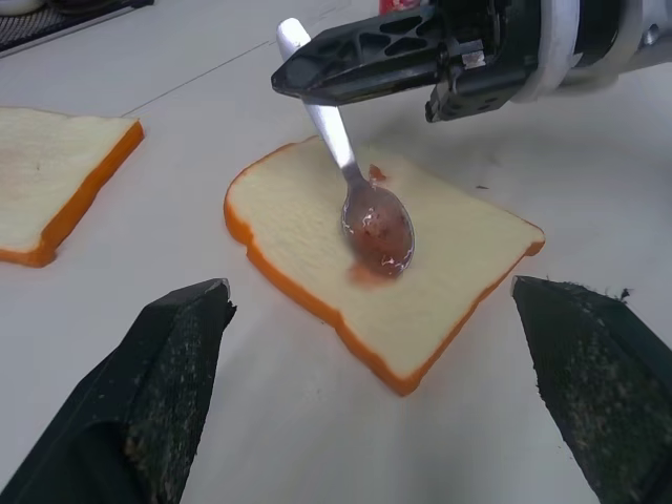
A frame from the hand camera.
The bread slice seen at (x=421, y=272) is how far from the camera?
7.0 in, roughly.
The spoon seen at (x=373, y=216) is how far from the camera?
6.9 in, roughly.
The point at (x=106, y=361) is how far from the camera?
2.5 in, roughly.
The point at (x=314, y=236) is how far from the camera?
7.5 in, roughly.
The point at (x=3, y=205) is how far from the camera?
7.8 in, roughly.
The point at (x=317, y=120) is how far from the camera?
6.9 in, roughly.
